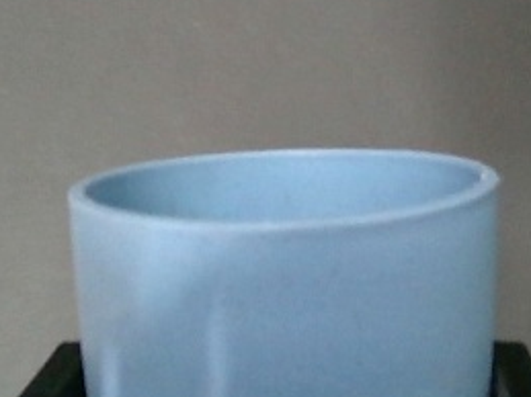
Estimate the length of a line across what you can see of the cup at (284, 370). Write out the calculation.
Physical size: about 6.7 cm
Opposite edges: (85, 370), (488, 370)
Size in the image = 488 - 85 = 403 px
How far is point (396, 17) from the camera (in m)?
0.301
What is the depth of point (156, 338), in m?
0.114
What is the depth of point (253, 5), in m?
0.301
